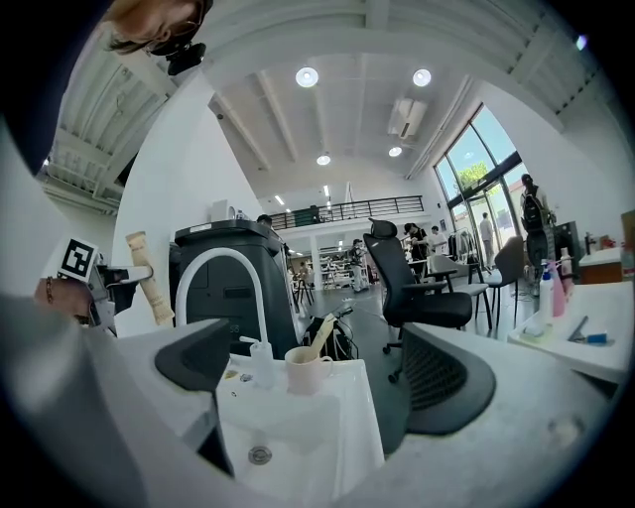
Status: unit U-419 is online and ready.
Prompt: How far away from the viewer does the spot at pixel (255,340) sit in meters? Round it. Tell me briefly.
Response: Depth: 0.3 meters.

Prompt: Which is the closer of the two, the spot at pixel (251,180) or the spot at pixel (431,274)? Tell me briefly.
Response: The spot at pixel (431,274), I think.

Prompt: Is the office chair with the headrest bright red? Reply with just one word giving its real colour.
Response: Black

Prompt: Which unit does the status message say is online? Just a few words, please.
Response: Unit U-419

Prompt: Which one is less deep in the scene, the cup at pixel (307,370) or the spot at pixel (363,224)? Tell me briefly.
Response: Pretty sure it's the cup at pixel (307,370).

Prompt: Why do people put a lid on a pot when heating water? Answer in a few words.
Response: To trap heat and boil faster

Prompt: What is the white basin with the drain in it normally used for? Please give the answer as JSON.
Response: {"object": "sink", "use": "washing hands or rinsing things with water"}

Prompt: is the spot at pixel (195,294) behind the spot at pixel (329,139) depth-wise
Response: No.

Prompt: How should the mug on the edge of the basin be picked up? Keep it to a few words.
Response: Gently by the handle, keeping it upright

